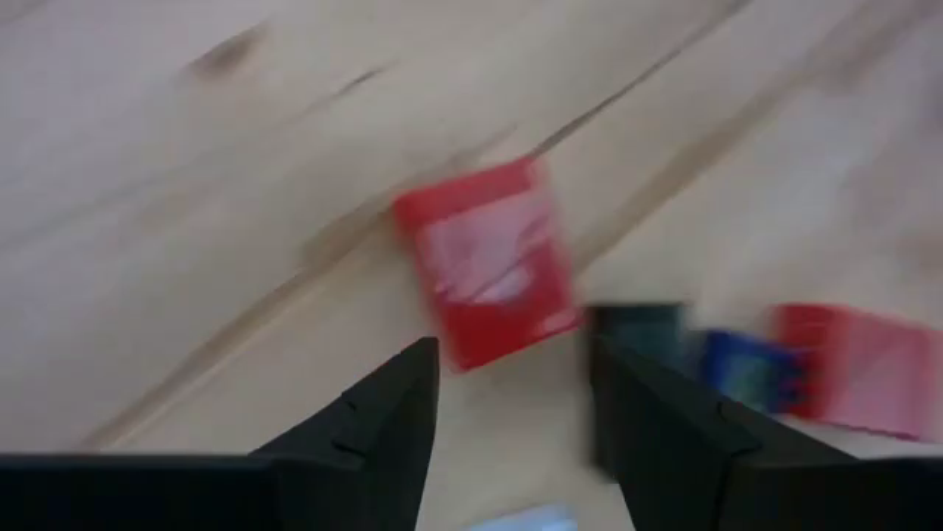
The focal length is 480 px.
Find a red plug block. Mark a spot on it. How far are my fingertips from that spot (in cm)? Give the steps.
Where the fingertips would meet: at (520, 353), depth ≈ 11.0 cm
Red plug block: at (476, 220), depth ≈ 14.5 cm
Ahead = object depth - fingertip depth = 14.5 - 11.0 = 3.5 cm
Right of the fingertips ≈ -1.0 cm
Down from the fingertips ≈ -3.4 cm
Distance = √(ahead² + right² + down²) = √(3.5² + (-1.0)² + (-3.4)²) = 5.0 cm
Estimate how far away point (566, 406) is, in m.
0.178
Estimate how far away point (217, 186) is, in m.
0.149
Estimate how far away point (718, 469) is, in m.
0.061
